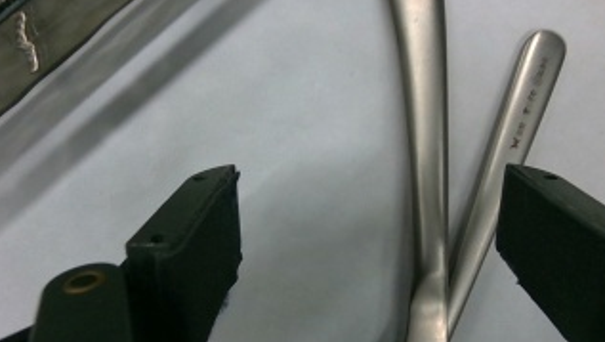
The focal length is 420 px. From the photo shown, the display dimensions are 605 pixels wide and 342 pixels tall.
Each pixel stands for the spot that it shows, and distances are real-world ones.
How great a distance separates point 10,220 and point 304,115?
0.09 m

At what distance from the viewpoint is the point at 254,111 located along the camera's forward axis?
0.417 feet

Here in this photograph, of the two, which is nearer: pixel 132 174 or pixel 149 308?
pixel 149 308

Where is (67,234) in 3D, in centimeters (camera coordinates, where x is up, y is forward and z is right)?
(-1.9, 13.0, -7.0)

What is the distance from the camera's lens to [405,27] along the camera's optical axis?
0.12m

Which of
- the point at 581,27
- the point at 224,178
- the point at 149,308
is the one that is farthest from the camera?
the point at 581,27

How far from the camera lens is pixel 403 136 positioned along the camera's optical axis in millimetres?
126

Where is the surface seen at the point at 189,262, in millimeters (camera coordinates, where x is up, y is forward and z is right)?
(-15, 71, -19)

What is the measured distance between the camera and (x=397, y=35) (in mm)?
123

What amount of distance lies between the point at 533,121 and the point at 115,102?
5.01 inches

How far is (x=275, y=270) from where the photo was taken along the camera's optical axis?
129mm

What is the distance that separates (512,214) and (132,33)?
116 millimetres

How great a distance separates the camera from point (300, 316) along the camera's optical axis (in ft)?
0.42

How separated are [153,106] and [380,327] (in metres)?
0.10

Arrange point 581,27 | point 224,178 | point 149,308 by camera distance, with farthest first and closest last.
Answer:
1. point 581,27
2. point 224,178
3. point 149,308

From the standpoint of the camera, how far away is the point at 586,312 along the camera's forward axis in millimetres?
68

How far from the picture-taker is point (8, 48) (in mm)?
104

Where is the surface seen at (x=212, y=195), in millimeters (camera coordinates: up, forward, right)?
(-5, 83, -17)

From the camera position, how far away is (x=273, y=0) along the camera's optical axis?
0.412 feet

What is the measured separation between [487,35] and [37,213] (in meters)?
0.15

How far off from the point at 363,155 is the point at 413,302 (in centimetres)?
4.8

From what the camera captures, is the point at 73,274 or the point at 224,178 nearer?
the point at 73,274

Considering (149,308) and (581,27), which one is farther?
(581,27)
